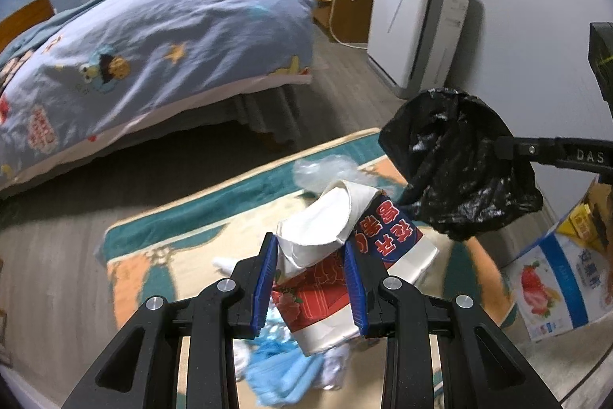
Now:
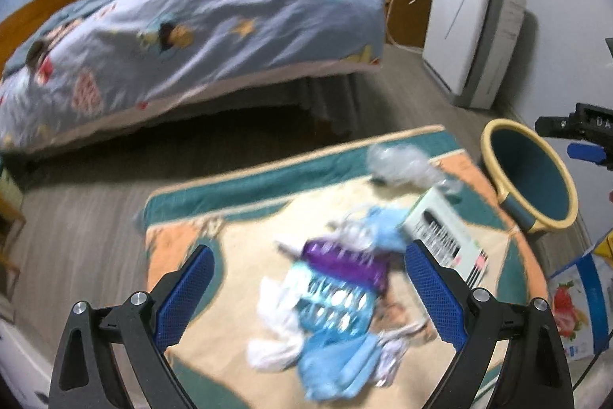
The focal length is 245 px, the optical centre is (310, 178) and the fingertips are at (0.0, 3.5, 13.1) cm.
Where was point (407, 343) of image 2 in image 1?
[351, 348]
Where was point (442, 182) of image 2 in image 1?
[375, 188]
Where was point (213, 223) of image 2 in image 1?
[162, 252]
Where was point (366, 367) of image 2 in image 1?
[307, 374]
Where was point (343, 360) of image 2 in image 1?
[283, 370]
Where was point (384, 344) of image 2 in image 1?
[325, 351]
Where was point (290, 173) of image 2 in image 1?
[225, 195]
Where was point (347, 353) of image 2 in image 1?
[287, 363]
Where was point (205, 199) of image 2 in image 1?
[154, 228]
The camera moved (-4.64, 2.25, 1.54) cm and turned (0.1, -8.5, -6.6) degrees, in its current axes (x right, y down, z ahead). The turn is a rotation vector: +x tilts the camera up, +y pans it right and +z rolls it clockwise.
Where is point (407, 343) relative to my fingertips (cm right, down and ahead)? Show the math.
In image 1: (351, 348)
Lens distortion: too large to triangulate
Depth by eye ≈ 20.0 cm
Right of the camera ≈ 10.2 cm
Down from the camera ≈ 17.4 cm
From the fingertips = (right, down, depth) - fingertips = (10.2, 17.4, 20.0) - (0.0, 3.5, 13.1) = (10.2, 13.9, 6.9) cm
Is that point where the fingertips would close? no
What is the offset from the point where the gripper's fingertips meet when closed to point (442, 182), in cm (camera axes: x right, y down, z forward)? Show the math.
In image 1: (375, 188)
Lens distortion: too large to triangulate
Depth by eye ≈ 29.5 cm
Right of the camera ≈ 17.7 cm
Down from the camera ≈ 0.6 cm
From the fingertips = (right, down, depth) - fingertips = (17.7, 0.6, 29.5) - (0.0, 3.5, 13.1) = (17.7, -2.9, 16.4) cm
Is that point where the fingertips would close? no
